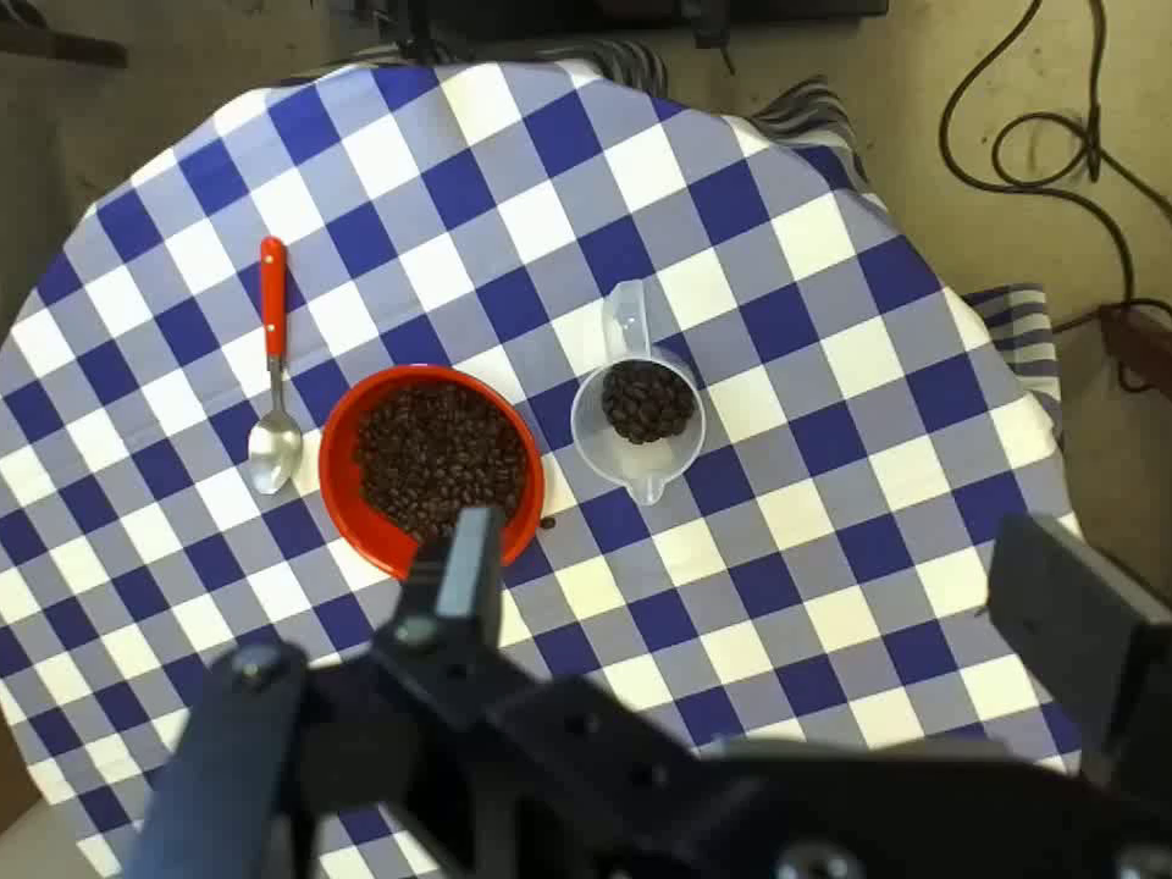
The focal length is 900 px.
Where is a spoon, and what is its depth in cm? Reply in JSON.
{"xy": [272, 437], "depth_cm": 67.3}
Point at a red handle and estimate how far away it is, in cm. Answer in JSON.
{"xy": [272, 252], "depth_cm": 64.2}
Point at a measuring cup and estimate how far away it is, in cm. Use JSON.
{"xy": [636, 465], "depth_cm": 60.9}
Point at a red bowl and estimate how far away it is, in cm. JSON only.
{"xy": [370, 532], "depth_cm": 65.7}
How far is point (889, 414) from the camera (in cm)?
60.1
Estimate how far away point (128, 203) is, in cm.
65.7
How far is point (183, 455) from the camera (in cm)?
71.2
